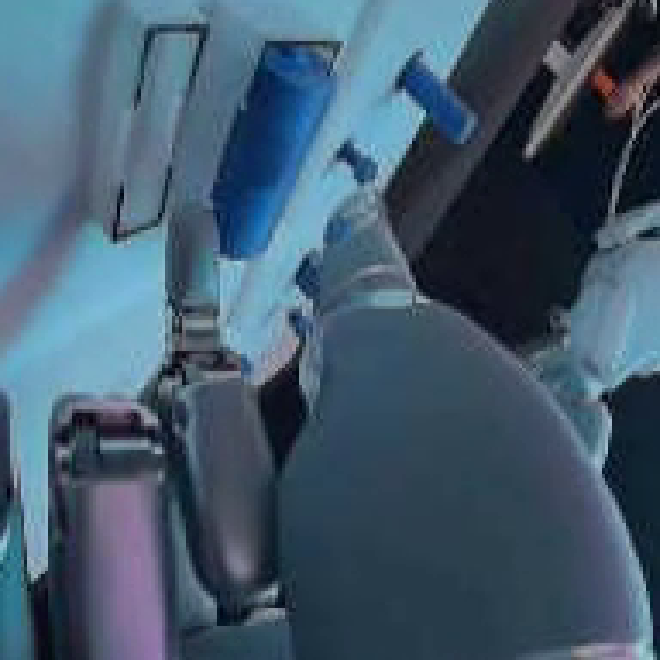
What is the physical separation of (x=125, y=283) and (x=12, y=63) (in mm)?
93

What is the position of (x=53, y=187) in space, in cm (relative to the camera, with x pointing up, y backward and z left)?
(3.2, -10.9, 7.4)

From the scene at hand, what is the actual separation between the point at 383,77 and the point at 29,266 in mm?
181

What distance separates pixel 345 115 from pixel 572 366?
267mm

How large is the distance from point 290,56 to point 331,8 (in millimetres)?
49

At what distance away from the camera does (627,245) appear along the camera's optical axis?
36.2 centimetres

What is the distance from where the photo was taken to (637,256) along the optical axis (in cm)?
34.6

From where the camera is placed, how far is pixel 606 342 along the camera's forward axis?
1.119 feet

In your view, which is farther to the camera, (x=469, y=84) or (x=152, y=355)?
(x=469, y=84)

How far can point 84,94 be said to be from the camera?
0.100 meters

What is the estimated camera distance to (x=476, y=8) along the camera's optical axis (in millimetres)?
270

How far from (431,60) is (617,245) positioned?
0.234 metres

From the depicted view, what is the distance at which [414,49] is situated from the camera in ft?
0.773

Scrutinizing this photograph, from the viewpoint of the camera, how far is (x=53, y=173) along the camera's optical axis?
0.350 feet

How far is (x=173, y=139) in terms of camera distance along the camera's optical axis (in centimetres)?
11.9

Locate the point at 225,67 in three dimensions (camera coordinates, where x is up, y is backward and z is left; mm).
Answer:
(56, -114, 27)

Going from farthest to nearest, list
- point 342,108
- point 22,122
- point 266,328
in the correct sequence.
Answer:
point 266,328
point 342,108
point 22,122

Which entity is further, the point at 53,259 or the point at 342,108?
the point at 342,108

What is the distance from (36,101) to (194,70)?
4.0cm

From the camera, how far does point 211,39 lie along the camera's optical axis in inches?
4.15

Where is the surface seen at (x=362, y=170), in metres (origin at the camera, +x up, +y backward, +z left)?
(0.064, -0.229, -0.017)

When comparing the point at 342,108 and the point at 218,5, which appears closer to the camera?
the point at 218,5

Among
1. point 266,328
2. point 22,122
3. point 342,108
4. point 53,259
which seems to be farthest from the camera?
point 266,328
